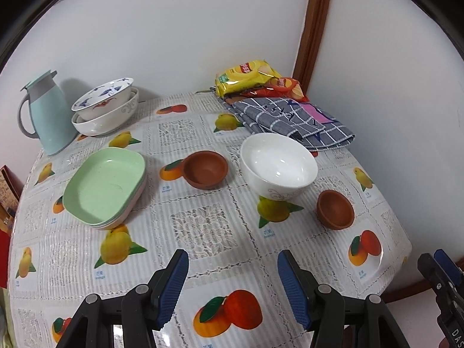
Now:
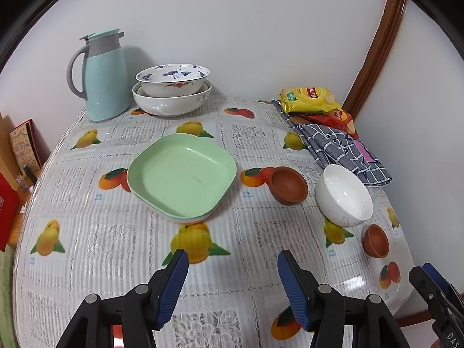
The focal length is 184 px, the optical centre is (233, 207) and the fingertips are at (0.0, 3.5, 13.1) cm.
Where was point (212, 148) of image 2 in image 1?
[128, 153]
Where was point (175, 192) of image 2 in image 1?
[101, 202]
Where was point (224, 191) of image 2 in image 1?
[132, 191]
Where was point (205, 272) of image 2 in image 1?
[125, 271]
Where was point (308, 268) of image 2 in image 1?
[234, 256]
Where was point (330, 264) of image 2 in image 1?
[267, 247]
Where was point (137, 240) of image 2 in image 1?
[78, 251]
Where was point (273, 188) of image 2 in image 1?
[187, 176]
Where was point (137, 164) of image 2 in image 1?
[71, 186]
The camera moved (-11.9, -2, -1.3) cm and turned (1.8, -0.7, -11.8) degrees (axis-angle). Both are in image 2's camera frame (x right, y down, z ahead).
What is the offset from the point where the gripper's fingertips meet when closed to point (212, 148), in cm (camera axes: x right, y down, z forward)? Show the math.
Same point in image 1: (128, 153)
Lens distortion: too large to triangulate
Estimated depth ≈ 28.2 cm
Right of the camera ≈ -3.2 cm
Down from the camera ≈ -9.4 cm
From the fingertips = (right, down, depth) - fingertips = (-3.2, -9.4, 28.2) - (0.0, 3.5, 13.1) = (-3.2, -12.9, 15.1) cm
Between the fingers? no
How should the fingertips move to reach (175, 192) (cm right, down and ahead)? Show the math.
Same point in image 1: (101, 202)
Lens distortion: too large to triangulate
Estimated depth ≈ 25.4 cm
Right of the camera ≈ -8.2 cm
Down from the camera ≈ -2.1 cm
From the fingertips = (right, down, depth) - fingertips = (-8.2, -2.1, 25.4) - (0.0, 3.5, 13.1) = (-8.2, -5.6, 12.3) cm
Between the fingers? no
